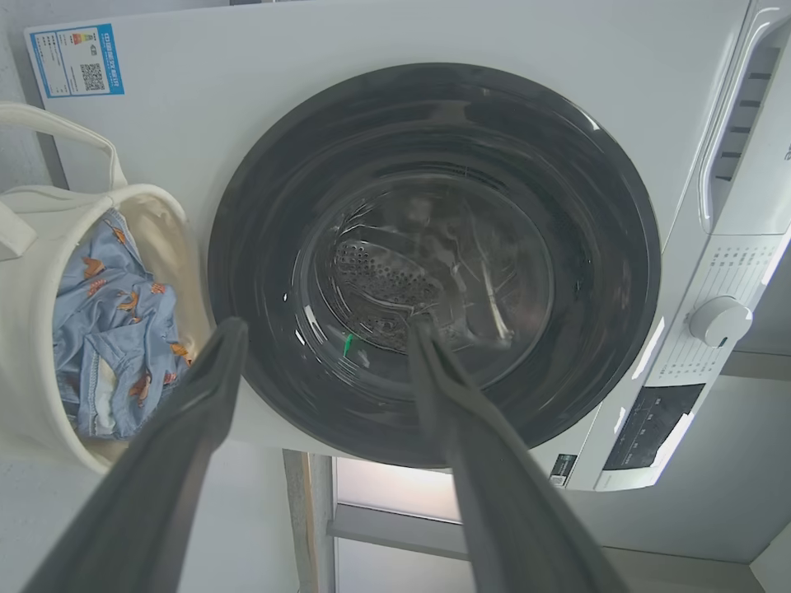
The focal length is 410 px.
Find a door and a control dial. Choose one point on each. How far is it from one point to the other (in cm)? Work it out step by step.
Door: pixel (274, 207), depth ≈ 43.5 cm
Control dial: pixel (718, 319), depth ≈ 40.9 cm
Gap across the image ≈ 48.1 cm
Depth gap = 43.5 − 40.9 = 2.6 cm
Straight-line distance = √(gap across the image² + depth gap²) = √(48.1² + 2.6²) = 48.2 cm
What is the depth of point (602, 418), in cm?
50.7
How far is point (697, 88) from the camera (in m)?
0.334
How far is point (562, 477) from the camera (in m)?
0.566
